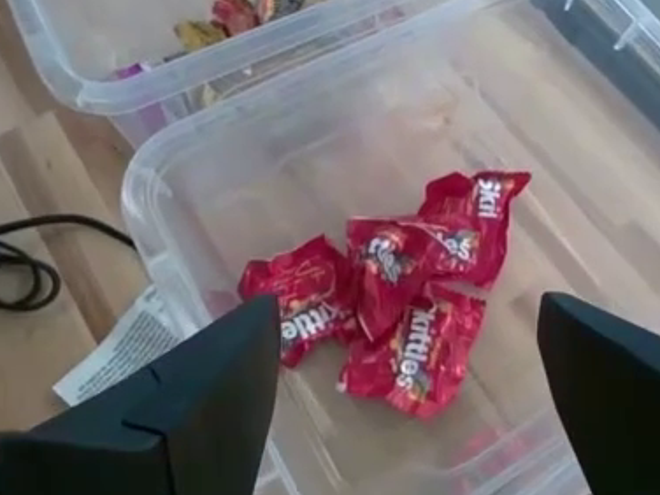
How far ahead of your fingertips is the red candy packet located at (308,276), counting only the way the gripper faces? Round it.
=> 8 inches.
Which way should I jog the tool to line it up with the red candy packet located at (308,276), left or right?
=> Left.
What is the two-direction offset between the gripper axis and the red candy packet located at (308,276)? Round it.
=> 2 inches to the left; 4 inches down.
